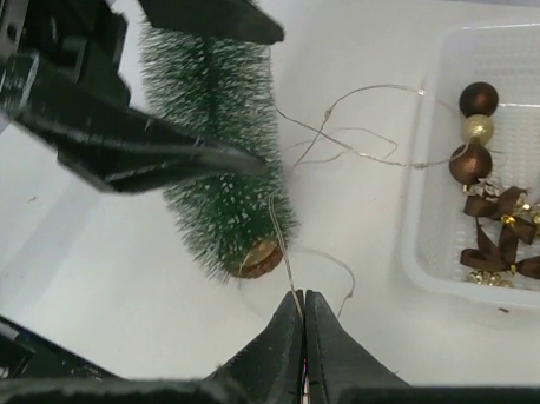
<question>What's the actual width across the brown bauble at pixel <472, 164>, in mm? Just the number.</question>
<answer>45</answer>
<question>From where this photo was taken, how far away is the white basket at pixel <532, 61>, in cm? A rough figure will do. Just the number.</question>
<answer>55</answer>
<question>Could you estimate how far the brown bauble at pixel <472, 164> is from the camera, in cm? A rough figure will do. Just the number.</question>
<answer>51</answer>
